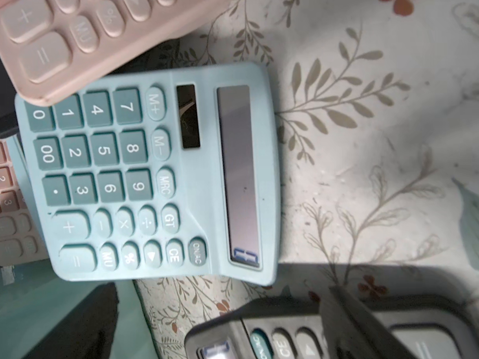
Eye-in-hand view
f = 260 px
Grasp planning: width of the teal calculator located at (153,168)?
14.8 cm
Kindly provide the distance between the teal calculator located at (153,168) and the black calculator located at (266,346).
11.2 cm
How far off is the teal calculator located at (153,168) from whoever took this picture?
15.4 cm
